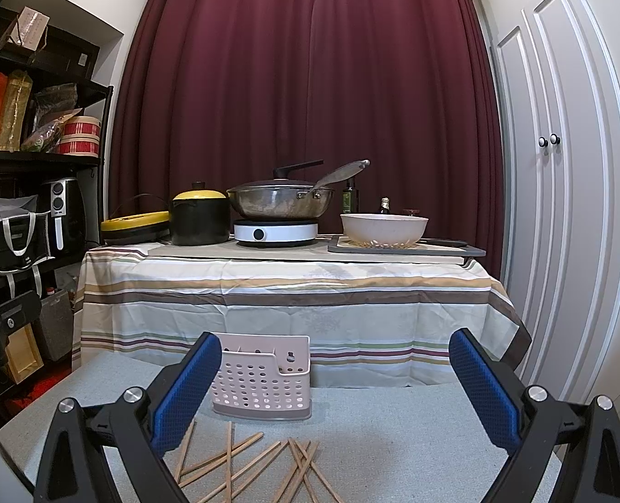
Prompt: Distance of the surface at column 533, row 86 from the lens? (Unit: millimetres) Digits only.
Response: 631

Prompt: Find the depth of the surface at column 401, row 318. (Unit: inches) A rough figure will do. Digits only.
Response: 23

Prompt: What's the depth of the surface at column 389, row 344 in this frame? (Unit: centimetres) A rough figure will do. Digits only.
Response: 59

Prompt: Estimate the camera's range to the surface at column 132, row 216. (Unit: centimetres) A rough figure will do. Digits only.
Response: 85

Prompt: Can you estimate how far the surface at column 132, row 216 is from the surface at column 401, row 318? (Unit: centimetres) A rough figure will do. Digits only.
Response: 93

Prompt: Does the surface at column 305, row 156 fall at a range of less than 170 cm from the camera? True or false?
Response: true

